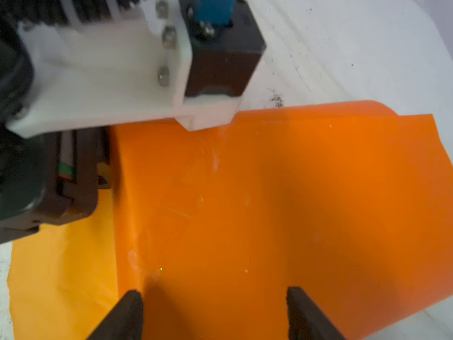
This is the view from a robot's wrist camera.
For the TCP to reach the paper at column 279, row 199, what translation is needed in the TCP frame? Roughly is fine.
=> right 0.04 meters, up 0.01 meters, forward 0.05 meters
